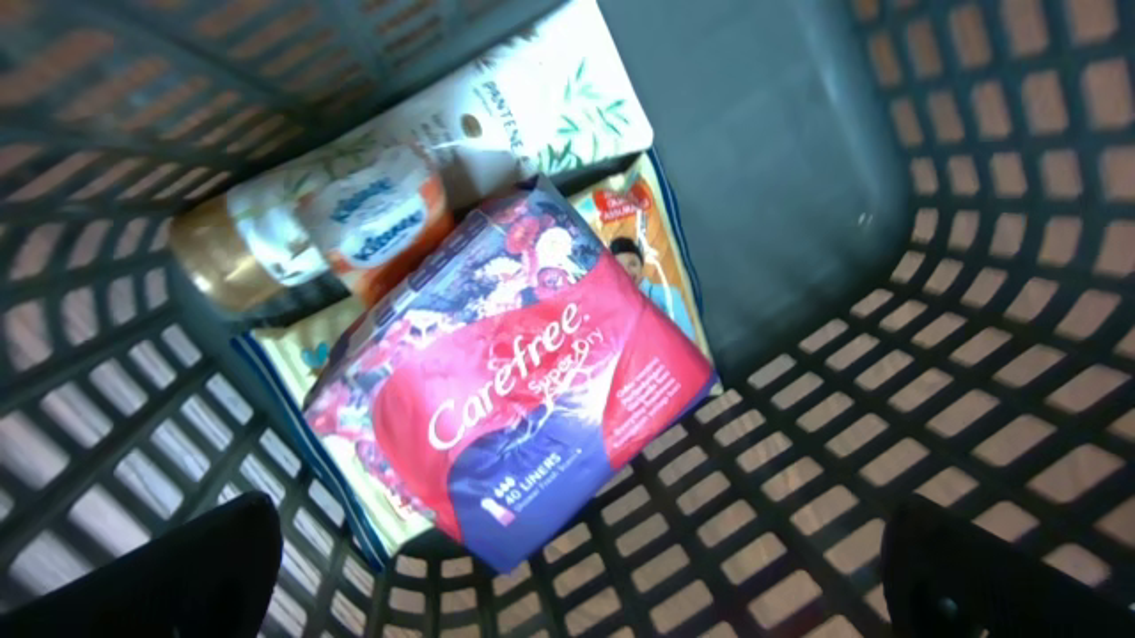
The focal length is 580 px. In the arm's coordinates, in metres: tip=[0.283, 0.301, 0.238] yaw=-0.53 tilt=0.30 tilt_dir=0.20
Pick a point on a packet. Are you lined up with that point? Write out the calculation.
Packet: at (515, 373)
Where the gripper would land: (490, 323)
Error right in the image ~ 0.008 m
Error up in the image ~ -0.020 m
Image right, in the arm's axes = (cos(yaw), sin(yaw)) = (cos(-0.53), sin(-0.53)) = (0.863, -0.506)
Image up, in the arm's axes = (-sin(yaw), cos(yaw)) = (0.506, 0.863)
Move = error right * image right + error up * image up = 0.008 * (0.863, -0.506) + (-0.020) * (0.506, 0.863) = (-0.003, -0.021) m
Goal = tip + move = (0.283, 0.301) + (-0.003, -0.021) = (0.280, 0.280) m
Distance to move = sqrt((-0.003)**2 + (-0.021)**2) = 0.021 m
Lined up (within 0.02 m)? 0.021 >= 0.02, so no
